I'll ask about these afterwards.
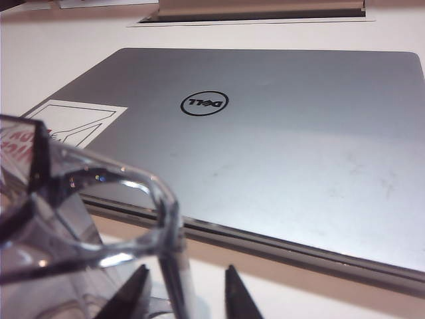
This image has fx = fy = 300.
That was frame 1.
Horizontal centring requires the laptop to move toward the left.
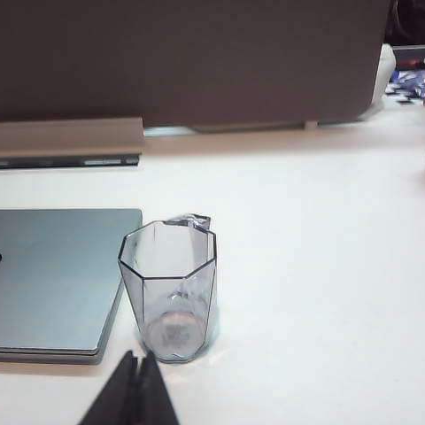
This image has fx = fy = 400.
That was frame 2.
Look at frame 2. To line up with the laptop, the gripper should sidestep left.
